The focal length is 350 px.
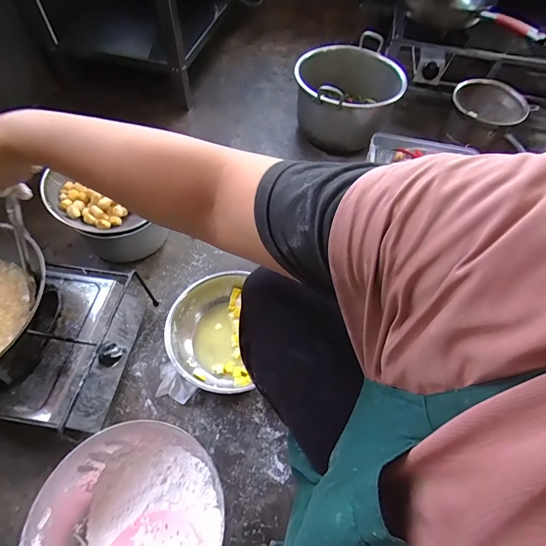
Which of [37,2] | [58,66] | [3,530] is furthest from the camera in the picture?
[58,66]

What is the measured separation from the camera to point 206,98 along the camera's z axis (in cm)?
123.9

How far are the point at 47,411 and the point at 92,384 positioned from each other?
0.078 meters

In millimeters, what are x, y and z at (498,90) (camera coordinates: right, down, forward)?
(698, -565, 1090)

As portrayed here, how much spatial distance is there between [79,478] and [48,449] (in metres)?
0.116

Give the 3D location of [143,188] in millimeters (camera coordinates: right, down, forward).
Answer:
(-118, -77, 322)

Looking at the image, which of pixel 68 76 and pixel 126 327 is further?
pixel 68 76

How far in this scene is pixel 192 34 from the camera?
115.0cm

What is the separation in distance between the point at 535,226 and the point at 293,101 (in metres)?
1.243

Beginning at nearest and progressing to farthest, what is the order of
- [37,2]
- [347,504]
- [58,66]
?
[347,504], [37,2], [58,66]

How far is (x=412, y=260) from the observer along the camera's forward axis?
19.1 cm

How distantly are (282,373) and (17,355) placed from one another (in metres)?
0.524

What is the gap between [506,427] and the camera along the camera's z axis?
16.2cm

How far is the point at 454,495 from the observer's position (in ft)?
0.603

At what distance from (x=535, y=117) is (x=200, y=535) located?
1524 millimetres

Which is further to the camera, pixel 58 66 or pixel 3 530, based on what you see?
pixel 58 66

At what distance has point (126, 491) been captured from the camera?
1.963 feet

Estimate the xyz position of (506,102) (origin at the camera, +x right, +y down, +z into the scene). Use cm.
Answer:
(72.7, -53.0, 109.7)

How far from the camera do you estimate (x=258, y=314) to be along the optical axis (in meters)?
0.387

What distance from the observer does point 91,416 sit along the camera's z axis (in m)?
0.629

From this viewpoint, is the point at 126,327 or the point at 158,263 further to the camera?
the point at 158,263

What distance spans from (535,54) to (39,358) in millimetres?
1605

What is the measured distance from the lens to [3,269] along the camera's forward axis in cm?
64.5
